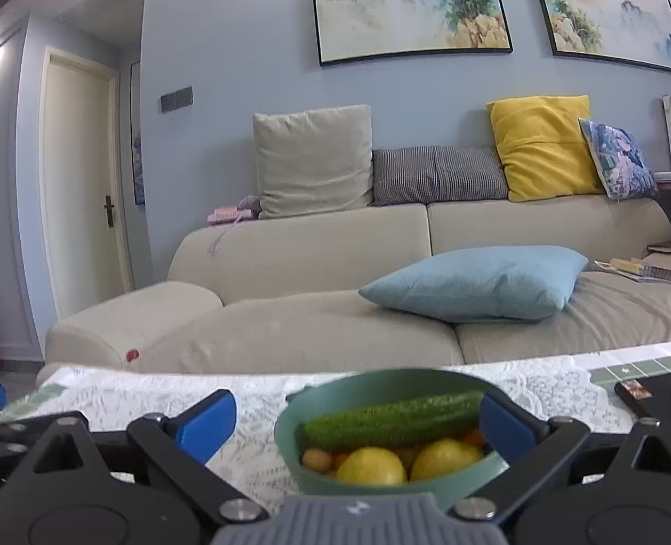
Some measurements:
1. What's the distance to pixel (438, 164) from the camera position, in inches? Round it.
54
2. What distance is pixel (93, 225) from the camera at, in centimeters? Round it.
260
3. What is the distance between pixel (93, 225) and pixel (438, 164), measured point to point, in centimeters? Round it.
250
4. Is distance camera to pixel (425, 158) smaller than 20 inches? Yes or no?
no
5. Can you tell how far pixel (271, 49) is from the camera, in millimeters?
1522
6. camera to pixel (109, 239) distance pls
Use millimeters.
2793
